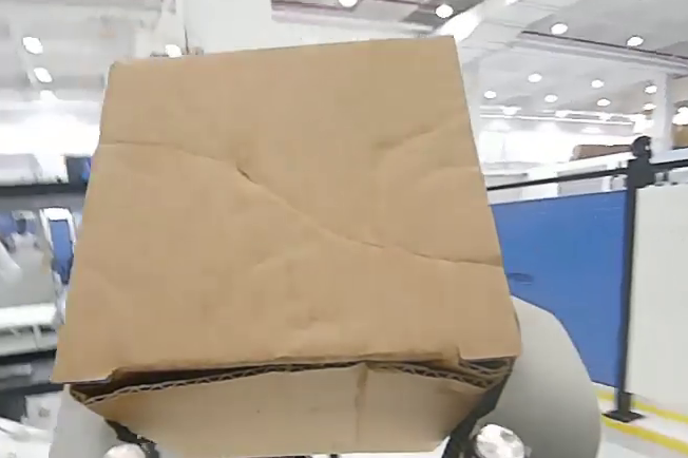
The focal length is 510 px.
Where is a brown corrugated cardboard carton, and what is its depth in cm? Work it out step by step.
Position in the image: (290, 274)
Opposite edges: (76, 263), (495, 240)
Size in the image = sqrt((495 - 76)**2 + (263 - 240)**2) = 420 px
True size ~ 7.6 cm
Distance = focal length * true size / size in the image = 510 * 7.6 / 420 = 9.2 cm
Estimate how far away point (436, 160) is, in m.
0.098
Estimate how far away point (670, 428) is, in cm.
204.8
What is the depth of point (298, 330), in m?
0.083
